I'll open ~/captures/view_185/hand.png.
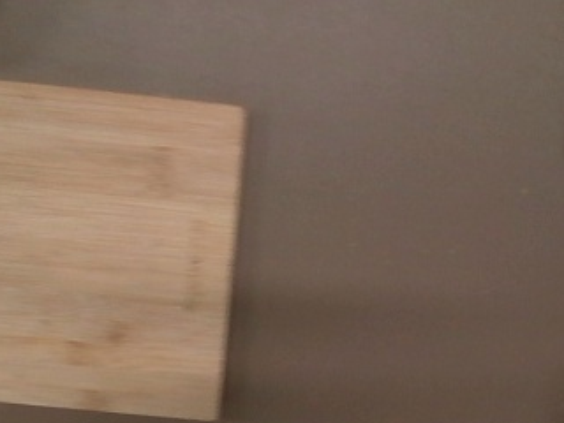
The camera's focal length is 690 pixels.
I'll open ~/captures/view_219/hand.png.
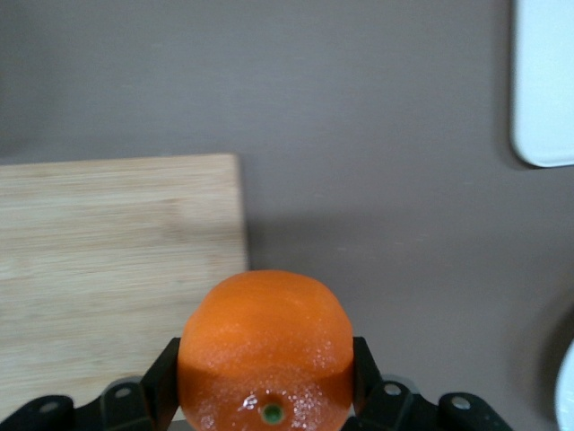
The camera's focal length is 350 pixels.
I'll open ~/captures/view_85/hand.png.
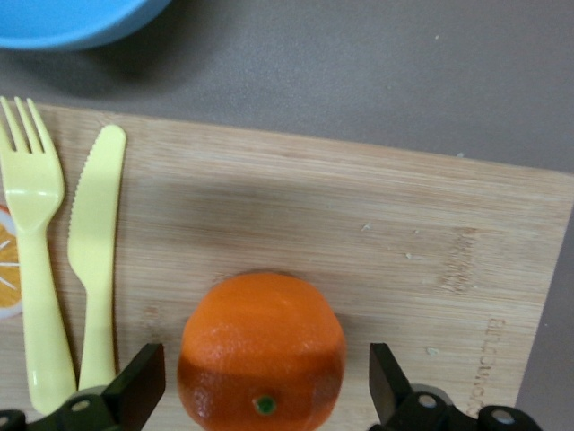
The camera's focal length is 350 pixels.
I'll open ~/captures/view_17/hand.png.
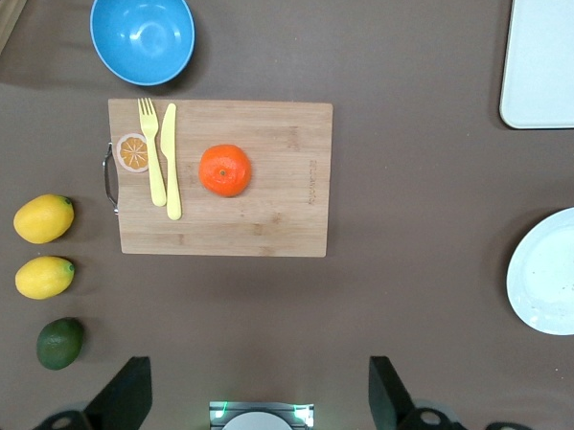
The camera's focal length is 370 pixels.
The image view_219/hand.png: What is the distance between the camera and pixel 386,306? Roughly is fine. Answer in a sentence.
By my estimate, pixel 386,306 is 34 centimetres from the camera.
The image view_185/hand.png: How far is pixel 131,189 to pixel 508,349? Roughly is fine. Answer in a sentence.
Measured in 3D, the distance from pixel 131,189 to pixel 508,349 is 31 centimetres.
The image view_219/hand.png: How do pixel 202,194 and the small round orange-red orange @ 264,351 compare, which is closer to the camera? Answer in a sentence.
Comparing how far pixel 202,194 and the small round orange-red orange @ 264,351 are from the camera, the nearer is the small round orange-red orange @ 264,351.
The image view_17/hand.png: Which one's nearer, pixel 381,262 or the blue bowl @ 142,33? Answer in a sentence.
Pixel 381,262 and the blue bowl @ 142,33 differ in depth, and the closer of them is the blue bowl @ 142,33.
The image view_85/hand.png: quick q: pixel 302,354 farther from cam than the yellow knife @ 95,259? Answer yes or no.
no
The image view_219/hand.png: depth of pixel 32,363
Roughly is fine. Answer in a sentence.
The photo places pixel 32,363 at a depth of 29 centimetres.
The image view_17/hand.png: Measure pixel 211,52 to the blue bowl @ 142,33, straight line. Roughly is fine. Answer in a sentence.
A straight line from pixel 211,52 to the blue bowl @ 142,33 would be 10 centimetres long.
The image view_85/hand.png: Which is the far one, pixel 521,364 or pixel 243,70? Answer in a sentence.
Comparing pixel 243,70 and pixel 521,364, the more distant object is pixel 521,364.
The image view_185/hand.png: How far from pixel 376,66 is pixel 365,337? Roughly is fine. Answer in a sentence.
The straight-line distance between pixel 365,337 and pixel 376,66 is 20 centimetres.
